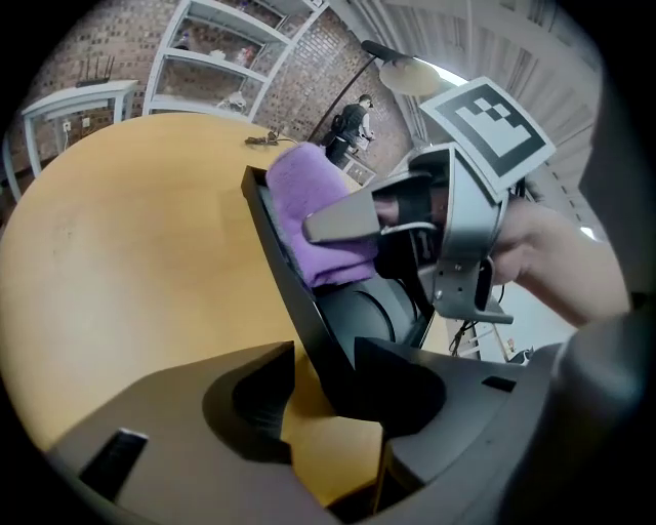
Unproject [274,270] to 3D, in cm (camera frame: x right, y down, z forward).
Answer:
(-5.6, 1.0, 15.3)

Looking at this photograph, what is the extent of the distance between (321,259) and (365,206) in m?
0.059

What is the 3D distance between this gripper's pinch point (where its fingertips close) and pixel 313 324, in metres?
0.020

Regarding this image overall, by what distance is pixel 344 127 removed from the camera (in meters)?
1.926

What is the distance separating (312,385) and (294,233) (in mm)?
139

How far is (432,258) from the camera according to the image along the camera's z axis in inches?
4.45

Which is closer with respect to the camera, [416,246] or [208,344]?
[208,344]

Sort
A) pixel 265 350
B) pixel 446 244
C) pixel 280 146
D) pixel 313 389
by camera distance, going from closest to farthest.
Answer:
pixel 265 350
pixel 446 244
pixel 313 389
pixel 280 146

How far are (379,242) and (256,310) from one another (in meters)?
0.126

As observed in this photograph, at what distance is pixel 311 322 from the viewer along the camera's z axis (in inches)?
4.52

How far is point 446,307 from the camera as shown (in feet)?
0.348

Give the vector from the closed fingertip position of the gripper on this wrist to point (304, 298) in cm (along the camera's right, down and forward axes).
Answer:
(-2.7, -2.2, 1.2)

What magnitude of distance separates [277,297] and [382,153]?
15.871ft

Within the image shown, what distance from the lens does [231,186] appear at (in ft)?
0.649

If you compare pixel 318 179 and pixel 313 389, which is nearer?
pixel 313 389

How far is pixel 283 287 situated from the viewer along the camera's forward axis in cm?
14.3

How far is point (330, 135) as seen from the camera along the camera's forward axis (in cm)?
207.6

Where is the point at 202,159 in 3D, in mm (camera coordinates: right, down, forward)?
(-218, -175, 195)

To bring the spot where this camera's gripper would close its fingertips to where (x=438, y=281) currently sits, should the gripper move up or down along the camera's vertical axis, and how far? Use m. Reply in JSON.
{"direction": "up", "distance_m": 0.037}

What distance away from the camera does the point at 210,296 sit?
10.7 cm

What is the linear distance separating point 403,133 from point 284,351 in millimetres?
5307

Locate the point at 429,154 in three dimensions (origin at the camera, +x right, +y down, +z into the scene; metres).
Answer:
(0.064, -0.067, 0.076)

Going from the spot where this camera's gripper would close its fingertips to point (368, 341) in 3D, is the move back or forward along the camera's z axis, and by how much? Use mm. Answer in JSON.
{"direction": "back", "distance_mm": 44}

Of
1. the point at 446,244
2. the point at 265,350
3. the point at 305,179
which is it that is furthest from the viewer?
the point at 305,179

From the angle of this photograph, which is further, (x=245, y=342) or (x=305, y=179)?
(x=305, y=179)

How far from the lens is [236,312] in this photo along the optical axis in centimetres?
11.3

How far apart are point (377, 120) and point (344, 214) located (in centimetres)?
405.0
